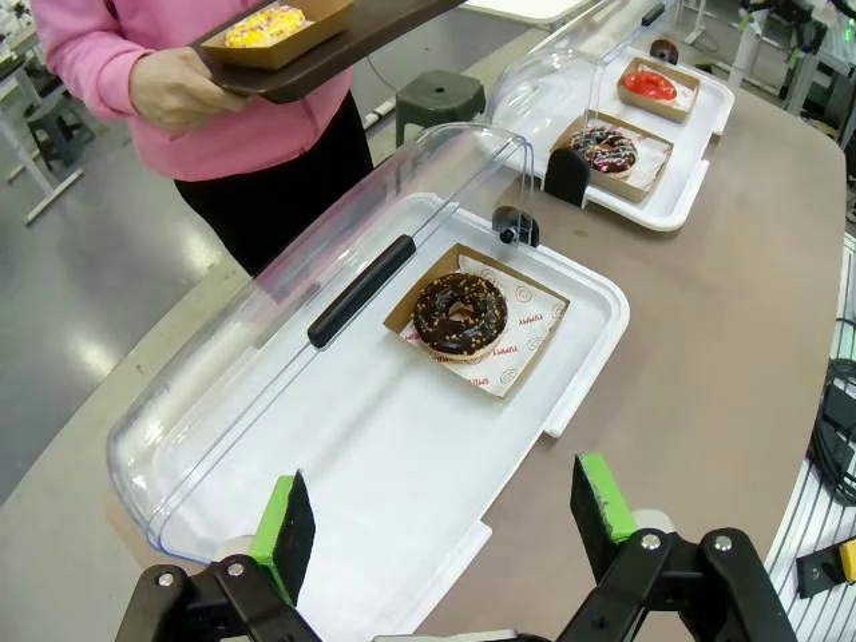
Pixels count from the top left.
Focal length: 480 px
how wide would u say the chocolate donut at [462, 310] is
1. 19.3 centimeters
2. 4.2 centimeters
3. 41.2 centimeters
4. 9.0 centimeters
4
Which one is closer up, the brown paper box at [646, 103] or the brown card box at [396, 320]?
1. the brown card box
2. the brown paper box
1
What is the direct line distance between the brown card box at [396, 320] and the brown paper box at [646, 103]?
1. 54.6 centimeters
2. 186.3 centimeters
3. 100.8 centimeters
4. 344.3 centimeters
1
